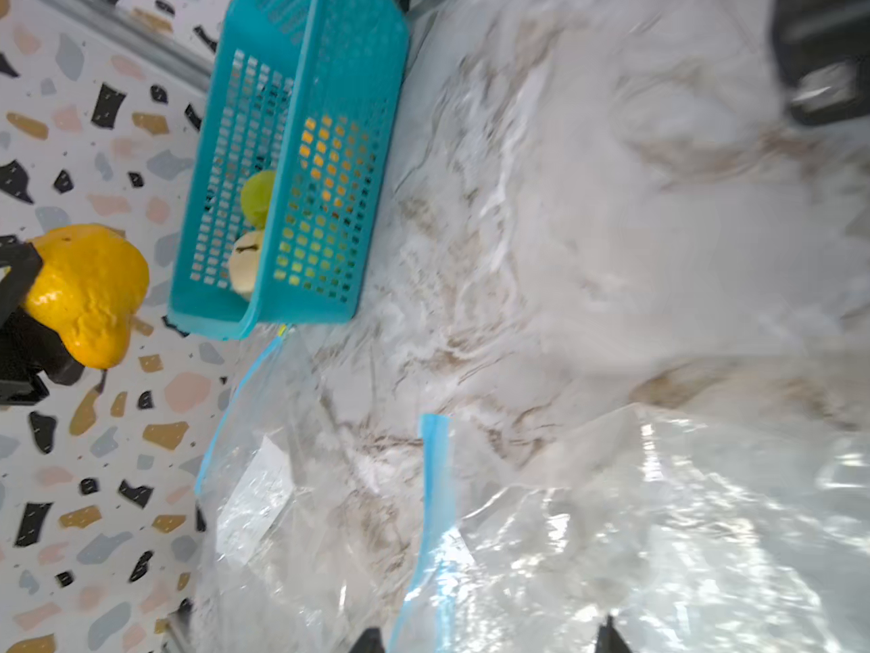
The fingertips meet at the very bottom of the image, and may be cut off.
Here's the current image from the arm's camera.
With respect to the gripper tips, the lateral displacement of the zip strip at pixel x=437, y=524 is forty-one millimetres to the left.
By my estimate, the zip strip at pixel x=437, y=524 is three hundred thirty-four millimetres from the camera.
